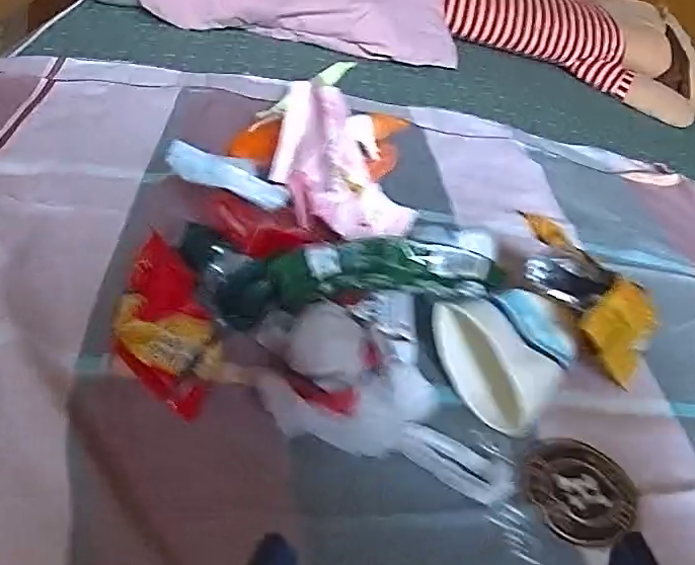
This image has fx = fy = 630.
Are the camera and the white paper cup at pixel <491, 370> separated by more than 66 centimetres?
No.

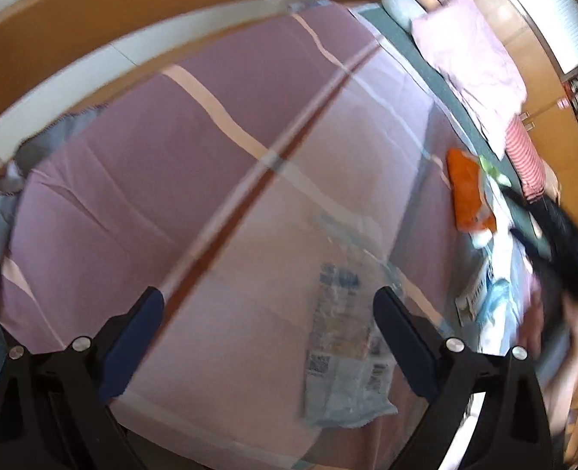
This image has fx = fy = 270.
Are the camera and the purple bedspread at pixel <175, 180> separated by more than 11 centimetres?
Yes.

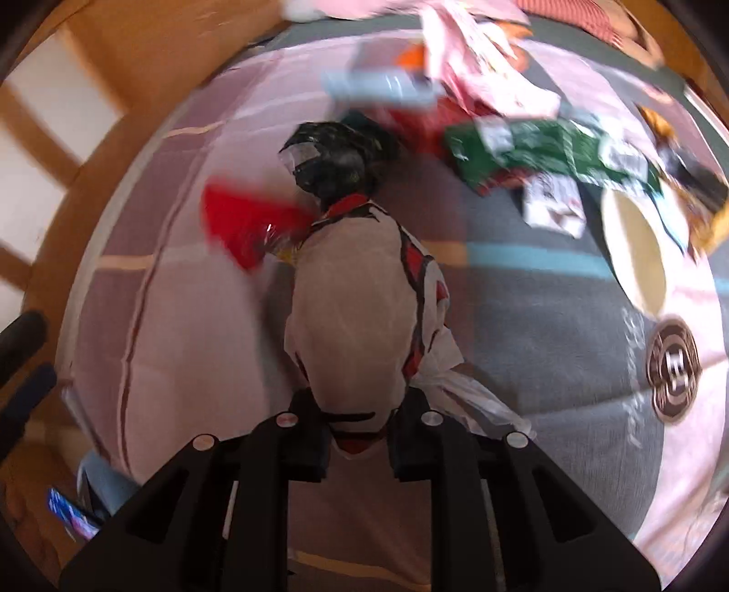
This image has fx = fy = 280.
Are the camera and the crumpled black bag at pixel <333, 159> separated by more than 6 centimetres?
Yes.

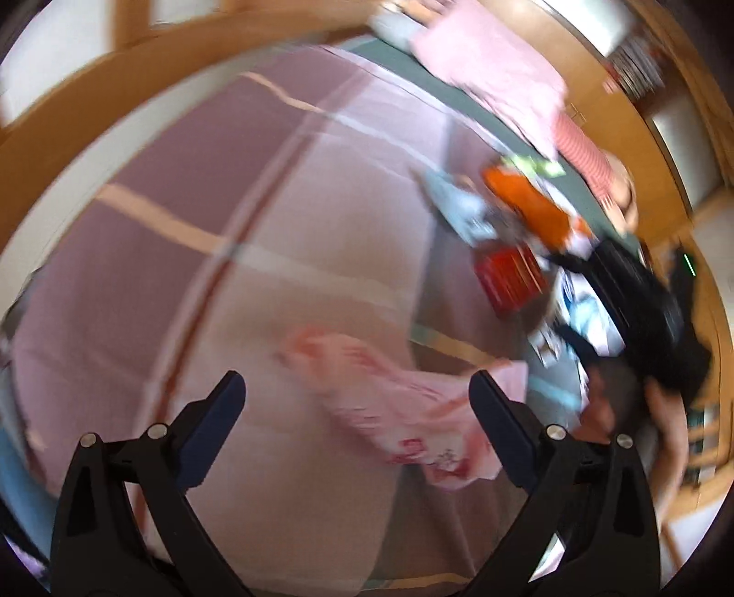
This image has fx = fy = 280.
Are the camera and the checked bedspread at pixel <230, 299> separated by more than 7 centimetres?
Yes.

